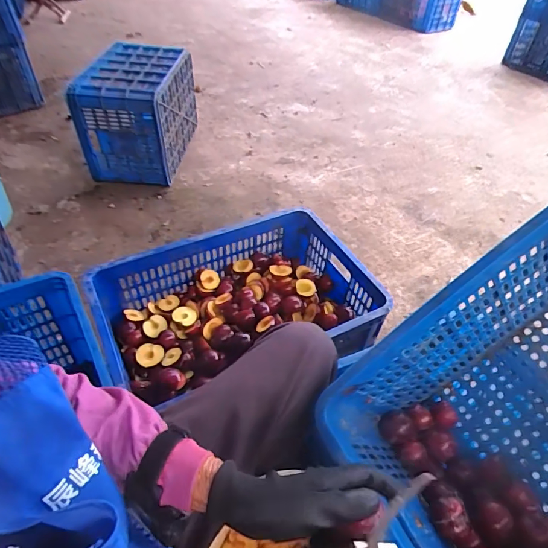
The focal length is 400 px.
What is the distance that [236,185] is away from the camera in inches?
64.09

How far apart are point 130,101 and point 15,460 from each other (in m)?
1.322

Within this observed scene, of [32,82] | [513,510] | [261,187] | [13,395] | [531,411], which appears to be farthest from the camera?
[32,82]

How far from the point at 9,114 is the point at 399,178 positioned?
184.7 centimetres

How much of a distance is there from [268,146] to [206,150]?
27.9 cm

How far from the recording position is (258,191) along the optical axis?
1591 mm

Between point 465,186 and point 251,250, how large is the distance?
109.5 cm

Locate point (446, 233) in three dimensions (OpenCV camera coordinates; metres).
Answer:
(0.616, -0.143, 1.426)

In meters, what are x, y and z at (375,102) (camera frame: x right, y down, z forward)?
(0.543, -0.913, 2.136)

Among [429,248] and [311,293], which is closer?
[311,293]

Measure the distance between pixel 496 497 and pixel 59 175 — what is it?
175.7 centimetres

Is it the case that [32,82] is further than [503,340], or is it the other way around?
[32,82]

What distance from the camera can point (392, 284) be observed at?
1256 millimetres

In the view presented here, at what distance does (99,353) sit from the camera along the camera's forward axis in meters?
0.696

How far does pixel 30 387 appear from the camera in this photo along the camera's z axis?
0.296 meters

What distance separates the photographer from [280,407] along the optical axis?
55.3cm

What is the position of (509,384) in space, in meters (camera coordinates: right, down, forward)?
(0.417, 0.197, 0.710)

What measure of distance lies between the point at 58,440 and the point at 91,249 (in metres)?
1.101

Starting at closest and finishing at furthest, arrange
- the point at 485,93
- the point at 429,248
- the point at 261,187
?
the point at 429,248 → the point at 261,187 → the point at 485,93

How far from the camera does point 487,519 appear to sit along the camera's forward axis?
58.1 centimetres

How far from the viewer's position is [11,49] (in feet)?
6.040

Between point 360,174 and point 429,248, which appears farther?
point 360,174

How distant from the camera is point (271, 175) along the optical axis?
165.7 cm
